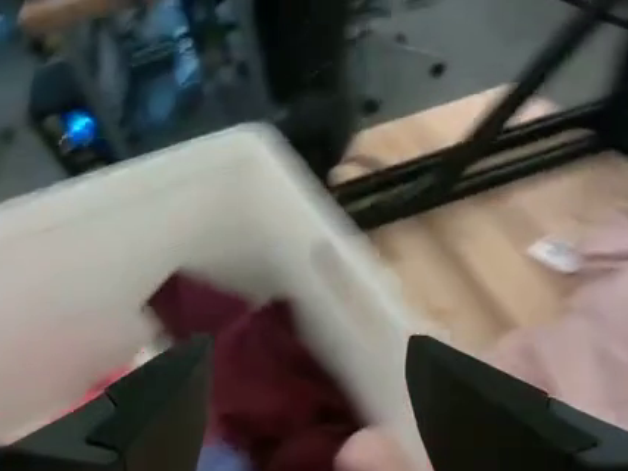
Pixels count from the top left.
How far left/right must the TCP travel to sit in line with the maroon cloth at pixel (x=262, y=367)? Answer in a sentence. -> Relative to the jaws, the side-to-side position of the maroon cloth at pixel (x=262, y=367) is 1.3 centimeters to the left.
In the wrist cam view, is the maroon cloth at pixel (x=262, y=367) up or down from where the gripper points, and by how much? Answer in a sentence. -> Measured in the wrist cam image, the maroon cloth at pixel (x=262, y=367)'s vertical distance from the end effector's aim line is 11.7 centimeters down.
